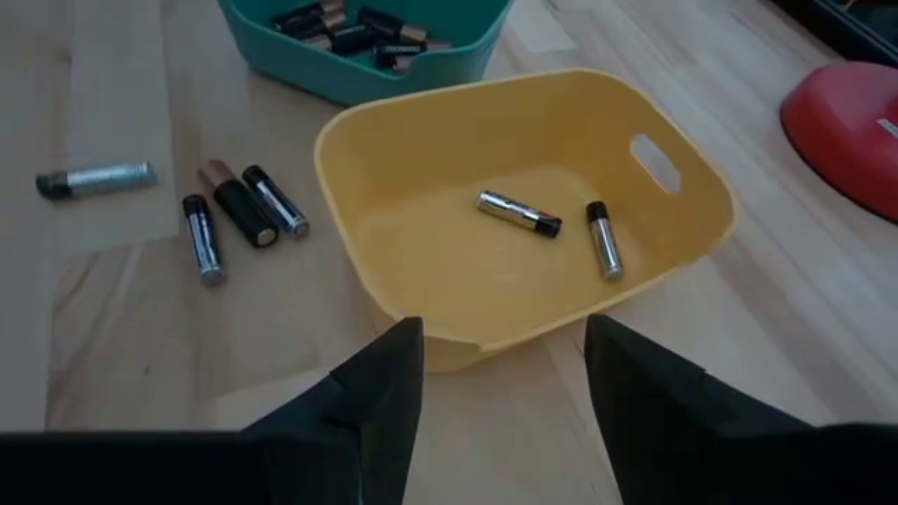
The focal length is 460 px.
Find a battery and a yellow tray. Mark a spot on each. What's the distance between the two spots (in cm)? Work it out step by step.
Battery: at (494, 204), depth ≈ 22.6 cm
Yellow tray: at (525, 138), depth ≈ 23.1 cm
Difference in the image plane ≈ 3.7 cm
Depth difference = 23.1 - 22.6 = 0.5 cm
Total distance = √(difference in the image plane² + depth difference²) = √(3.7² + 0.5²) = 3.7 cm
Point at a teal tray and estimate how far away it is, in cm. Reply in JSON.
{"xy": [463, 21], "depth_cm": 28.0}
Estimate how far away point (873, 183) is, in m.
0.278
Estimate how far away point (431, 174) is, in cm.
22.0
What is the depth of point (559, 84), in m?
0.213
